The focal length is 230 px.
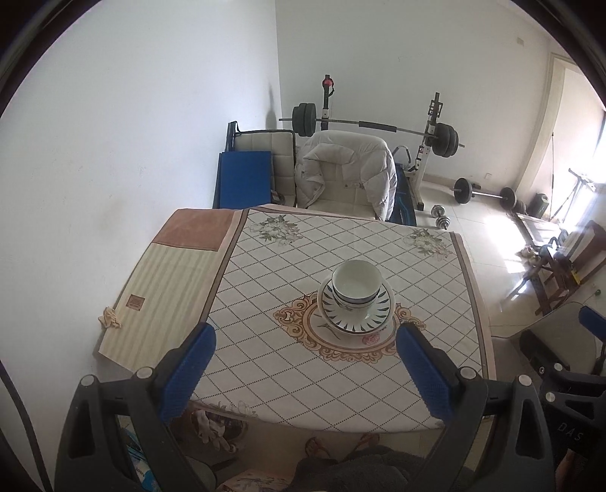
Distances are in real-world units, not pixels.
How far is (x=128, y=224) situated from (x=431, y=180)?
2757mm

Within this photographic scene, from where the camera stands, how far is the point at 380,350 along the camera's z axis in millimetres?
516

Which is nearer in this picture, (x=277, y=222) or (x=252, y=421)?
(x=252, y=421)

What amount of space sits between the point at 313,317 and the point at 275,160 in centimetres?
101.7

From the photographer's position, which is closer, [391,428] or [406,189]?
[391,428]

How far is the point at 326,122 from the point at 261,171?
1.023m

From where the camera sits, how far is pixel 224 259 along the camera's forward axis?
0.713m

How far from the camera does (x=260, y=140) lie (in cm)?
121.0

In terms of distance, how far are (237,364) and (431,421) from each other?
0.490 m

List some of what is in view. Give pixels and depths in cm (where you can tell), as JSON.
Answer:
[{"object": "diamond-pattern cloth", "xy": [288, 265], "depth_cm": 69.1}, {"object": "white jacket", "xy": [345, 170], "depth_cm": 120.1}, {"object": "weight bench", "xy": [379, 129]}, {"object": "striped mat", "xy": [163, 299], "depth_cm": 61.5}]

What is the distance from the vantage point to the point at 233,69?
1.008 metres

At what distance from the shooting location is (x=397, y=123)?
1902 millimetres

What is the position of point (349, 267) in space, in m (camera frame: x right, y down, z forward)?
(0.105, 0.022, 0.538)

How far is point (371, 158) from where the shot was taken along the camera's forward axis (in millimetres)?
1115

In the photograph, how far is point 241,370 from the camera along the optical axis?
491 millimetres

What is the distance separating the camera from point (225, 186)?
3.925ft

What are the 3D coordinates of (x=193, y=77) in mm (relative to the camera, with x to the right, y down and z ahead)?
(-502, -816, 729)
